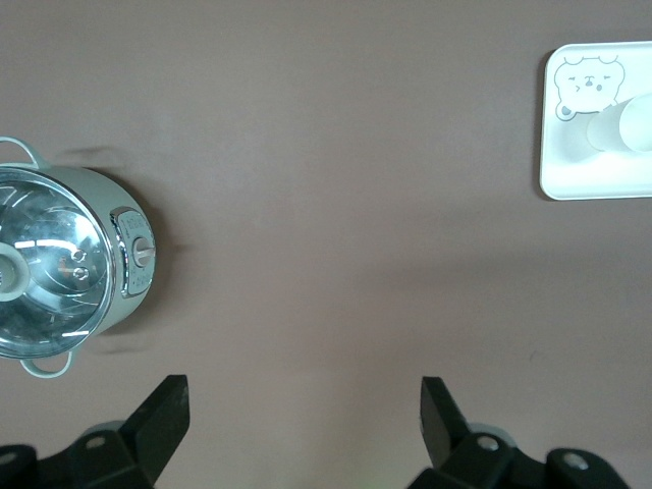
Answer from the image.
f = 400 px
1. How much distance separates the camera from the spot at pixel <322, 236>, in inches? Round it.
24 inches
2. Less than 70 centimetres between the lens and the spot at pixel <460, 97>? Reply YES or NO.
YES
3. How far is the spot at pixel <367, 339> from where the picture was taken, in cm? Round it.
64 centimetres
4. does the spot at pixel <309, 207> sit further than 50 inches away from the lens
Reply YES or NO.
NO
